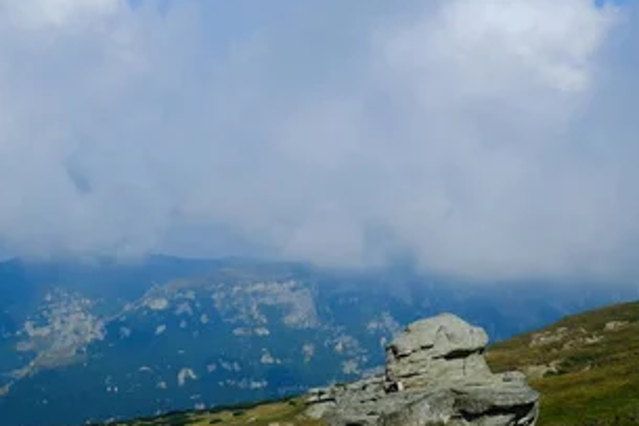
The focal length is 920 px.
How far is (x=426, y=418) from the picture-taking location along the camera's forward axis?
2899 inches

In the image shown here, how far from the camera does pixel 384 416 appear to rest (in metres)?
75.5

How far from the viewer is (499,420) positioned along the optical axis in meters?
75.2

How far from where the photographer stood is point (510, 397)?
75.1 meters
